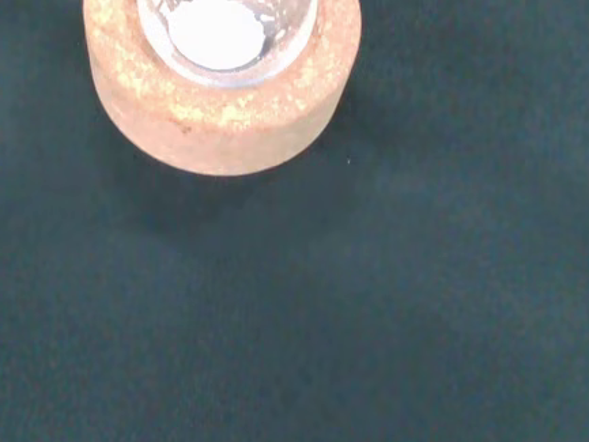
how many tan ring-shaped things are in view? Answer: Just one
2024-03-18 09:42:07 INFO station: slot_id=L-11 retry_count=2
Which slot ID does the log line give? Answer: The slot ID in the log is L-11.
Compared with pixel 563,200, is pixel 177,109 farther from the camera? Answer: No.
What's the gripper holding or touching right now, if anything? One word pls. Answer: Nothing
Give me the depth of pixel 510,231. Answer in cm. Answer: From where the picture was taken, pixel 510,231 is about 25.9 centimeters away.
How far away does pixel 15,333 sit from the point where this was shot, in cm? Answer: In this image, the depth of pixel 15,333 is roughly 22.2 centimeters.
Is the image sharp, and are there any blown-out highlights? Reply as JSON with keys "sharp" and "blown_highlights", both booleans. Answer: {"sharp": false, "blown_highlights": true}
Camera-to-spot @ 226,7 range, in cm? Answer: The estimated depth of the spot @ 226,7 from the camera is 22.3 centimeters.
